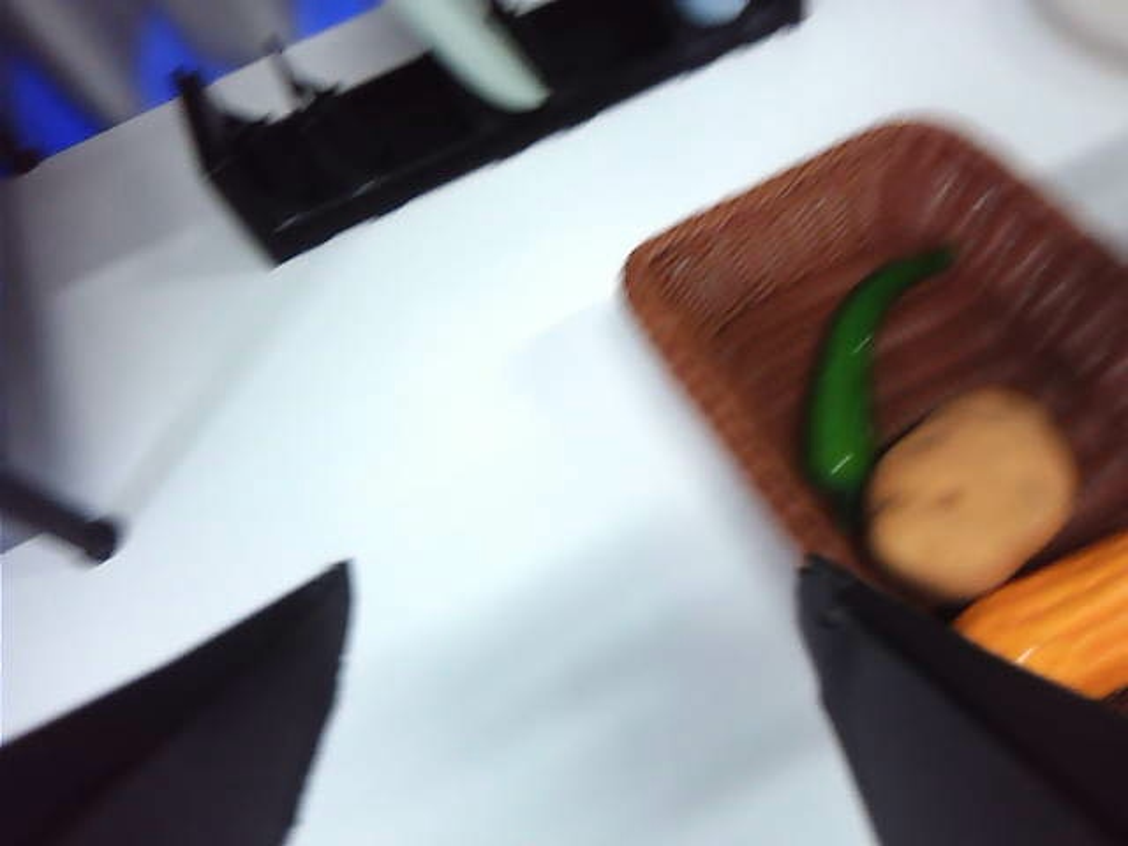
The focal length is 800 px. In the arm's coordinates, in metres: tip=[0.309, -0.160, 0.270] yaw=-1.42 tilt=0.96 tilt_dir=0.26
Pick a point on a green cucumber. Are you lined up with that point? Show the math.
Green cucumber: pixel (846, 378)
Going straight down, the gripper lands at: (672, 814)
Gap right in the image ≈ 0.096 m
Gap up in the image ≈ 0.173 m
Image right, in the arm's axes = (cos(yaw), sin(yaw)) = (cos(-1.42), sin(-1.42)) = (0.150, -0.989)
Image up, in the arm's axes = (-sin(yaw), cos(yaw)) = (0.989, 0.150)
Move = gap right × image right + gap up × image up = 0.096 × (0.150, -0.989) + 0.173 × (0.989, 0.150) = (0.185, -0.069) m
Goal = tip + move = (0.309, -0.160) + (0.185, -0.069) = (0.494, -0.229) m
Distance to move = √(0.185² + (-0.069)²) = 0.197 m
Lined up (within 0.02 m)? 0.197 ≥ 0.02, so no
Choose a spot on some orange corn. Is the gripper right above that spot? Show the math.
Orange corn: pixel (1058, 624)
Going straight down, the gripper lands at: (672, 814)
Gap right in the image ≈ 0.141 m
Gap up in the image ≈ 0.046 m
Image right, in the arm's axes = (cos(yaw), sin(yaw)) = (cos(-1.42), sin(-1.42)) = (0.150, -0.989)
Image up, in the arm's axes = (-sin(yaw), cos(yaw)) = (0.989, 0.150)
Move = gap right × image right + gap up × image up = 0.141 × (0.150, -0.989) + 0.046 × (0.989, 0.150) = (0.067, -0.133) m
Goal = tip + move = (0.309, -0.160) + (0.067, -0.133) = (0.376, -0.293) m
Distance to move = √(0.067² + (-0.133)²) = 0.149 m
Lined up (within 0.02 m)? 0.149 ≥ 0.02, so no
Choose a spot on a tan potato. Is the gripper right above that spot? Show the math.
Tan potato: pixel (970, 496)
Going straight down, the gripper lands at: (672, 814)
Gap right in the image ≈ 0.121 m
Gap up in the image ≈ 0.092 m
Image right, in the arm's axes = (cos(yaw), sin(yaw)) = (cos(-1.42), sin(-1.42)) = (0.150, -0.989)
Image up, in the arm's axes = (-sin(yaw), cos(yaw)) = (0.989, 0.150)
Move = gap right × image right + gap up × image up = 0.121 × (0.150, -0.989) + 0.092 × (0.989, 0.150) = (0.109, -0.106) m
Goal = tip + move = (0.309, -0.160) + (0.109, -0.106) = (0.418, -0.266) m
Distance to move = √(0.109² + (-0.106)²) = 0.152 m
Lined up (within 0.02 m)? 0.152 ≥ 0.02, so no
